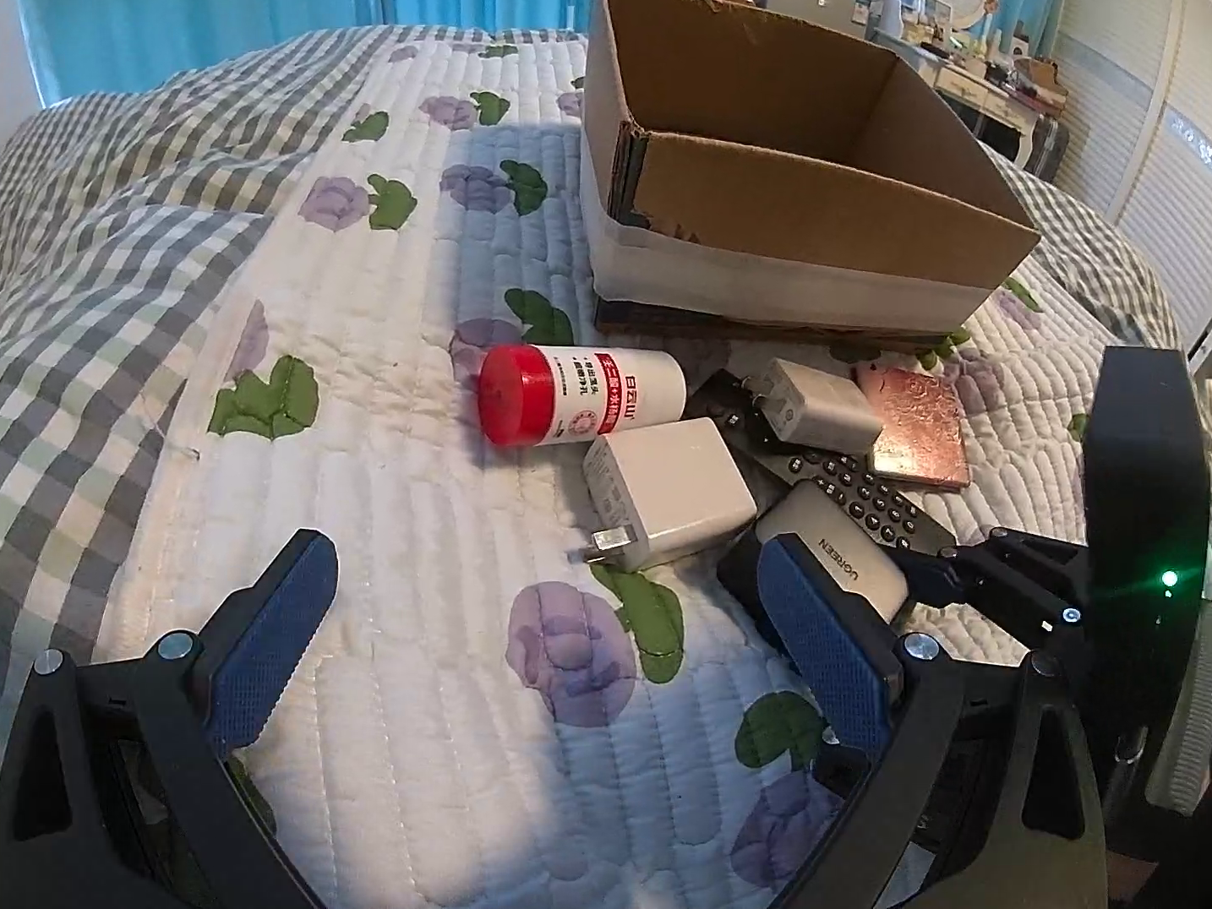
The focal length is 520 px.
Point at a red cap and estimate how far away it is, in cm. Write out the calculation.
Position in the image: (514, 397)
Edge pixels: (515, 345), (515, 444)
Span in pixels = 444 − 345 = 99 px
Actual span ≈ 3.3 cm
Distance = focal length × actual span / span in pixels = 520 × 3.3 / 99 = 17.3 cm
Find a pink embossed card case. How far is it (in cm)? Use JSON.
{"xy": [917, 424], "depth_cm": 21.8}
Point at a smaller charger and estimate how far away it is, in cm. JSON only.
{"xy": [820, 403], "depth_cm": 19.4}
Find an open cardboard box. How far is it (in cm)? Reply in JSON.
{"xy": [786, 183], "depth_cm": 15.3}
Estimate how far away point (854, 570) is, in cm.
15.4
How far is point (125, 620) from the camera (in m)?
0.080
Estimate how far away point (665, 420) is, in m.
0.200
